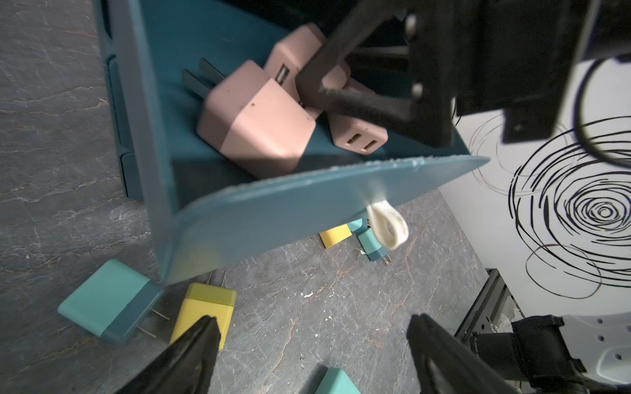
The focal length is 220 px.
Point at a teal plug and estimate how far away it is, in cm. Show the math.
Position in the image: (108, 306)
Endpoints: (84, 282), (142, 321)
Apparent size = √((142 - 84)² + (321 - 282)²) = 70 px
True size ≈ 4.7 cm
Depth = focal length × true size / apparent size = 220 × 4.7 / 70 = 14.8 cm
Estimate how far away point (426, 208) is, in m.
0.541
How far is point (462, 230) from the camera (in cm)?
65.9
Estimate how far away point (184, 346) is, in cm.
7.3
